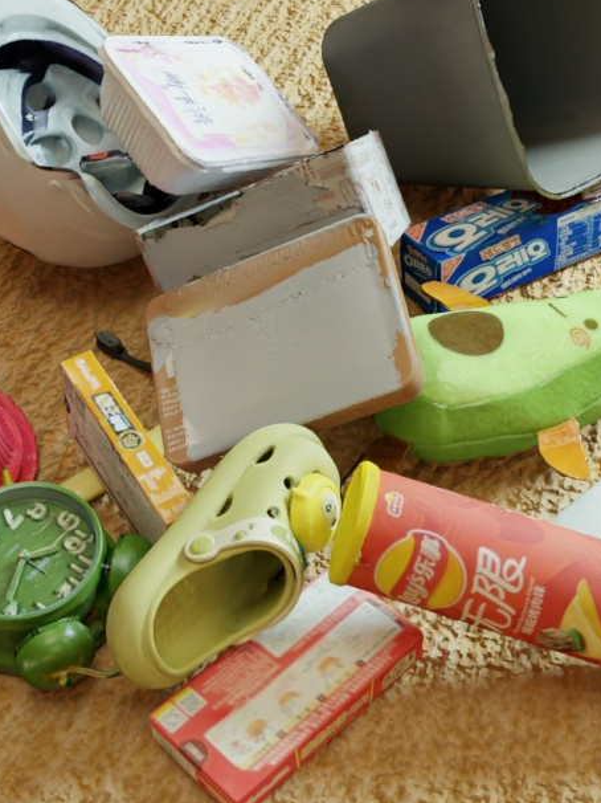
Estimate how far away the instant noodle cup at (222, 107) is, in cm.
96.1
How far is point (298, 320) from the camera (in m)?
0.777
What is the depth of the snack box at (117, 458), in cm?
79.4
